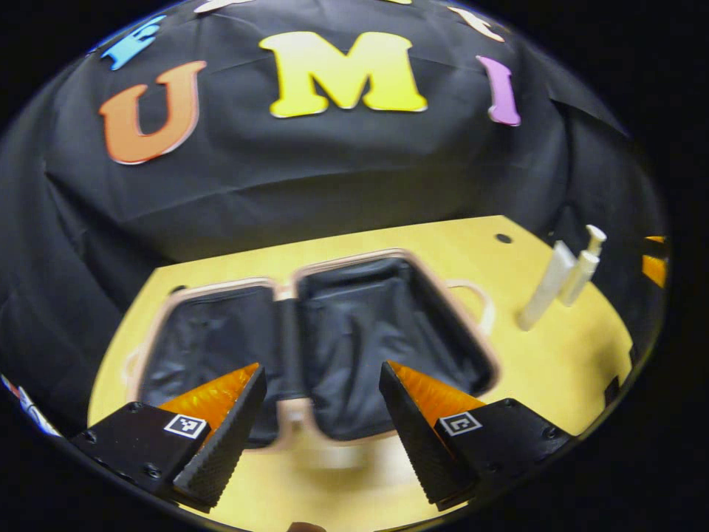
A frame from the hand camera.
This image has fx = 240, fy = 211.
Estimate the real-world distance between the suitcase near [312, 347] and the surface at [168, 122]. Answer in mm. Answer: ~591 millimetres.
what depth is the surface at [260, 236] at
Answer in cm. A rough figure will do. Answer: ~53 centimetres.
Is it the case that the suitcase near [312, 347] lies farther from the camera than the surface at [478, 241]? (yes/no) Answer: No.
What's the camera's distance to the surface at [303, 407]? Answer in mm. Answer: ~195 millimetres.
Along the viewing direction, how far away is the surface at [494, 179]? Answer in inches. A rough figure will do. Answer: ~23 inches.
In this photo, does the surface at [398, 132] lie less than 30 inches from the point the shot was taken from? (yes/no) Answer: Yes.
